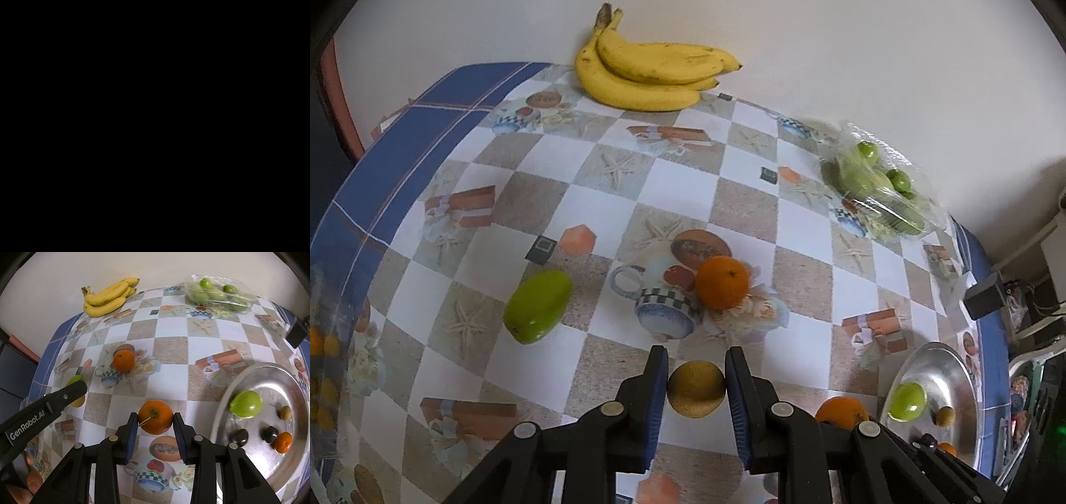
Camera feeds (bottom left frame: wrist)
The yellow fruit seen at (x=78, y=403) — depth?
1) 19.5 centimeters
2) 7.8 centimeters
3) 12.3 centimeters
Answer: 3
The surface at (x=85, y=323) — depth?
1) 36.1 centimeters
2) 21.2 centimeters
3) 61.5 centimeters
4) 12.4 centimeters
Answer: 1
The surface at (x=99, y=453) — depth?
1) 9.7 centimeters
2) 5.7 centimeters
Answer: 2
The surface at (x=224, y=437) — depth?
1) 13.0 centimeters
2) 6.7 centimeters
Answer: 1
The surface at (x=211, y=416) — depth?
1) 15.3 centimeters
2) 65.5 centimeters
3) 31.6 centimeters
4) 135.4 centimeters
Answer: 1
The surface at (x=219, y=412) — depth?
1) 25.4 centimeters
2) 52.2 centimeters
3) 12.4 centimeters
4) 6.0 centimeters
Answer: 3
